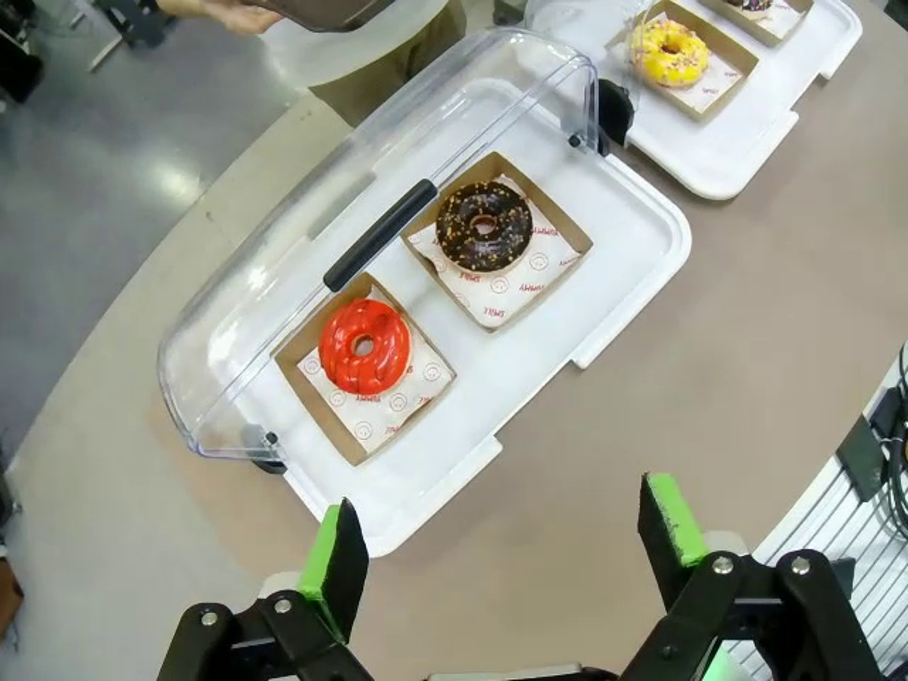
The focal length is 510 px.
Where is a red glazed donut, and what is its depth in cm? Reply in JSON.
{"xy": [366, 372], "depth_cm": 46.8}
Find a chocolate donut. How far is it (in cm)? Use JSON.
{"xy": [484, 226], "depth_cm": 48.1}
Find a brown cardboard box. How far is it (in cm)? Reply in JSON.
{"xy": [572, 230], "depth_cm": 46.9}
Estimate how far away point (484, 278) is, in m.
0.487
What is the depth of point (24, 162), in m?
2.099
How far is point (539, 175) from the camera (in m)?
0.496
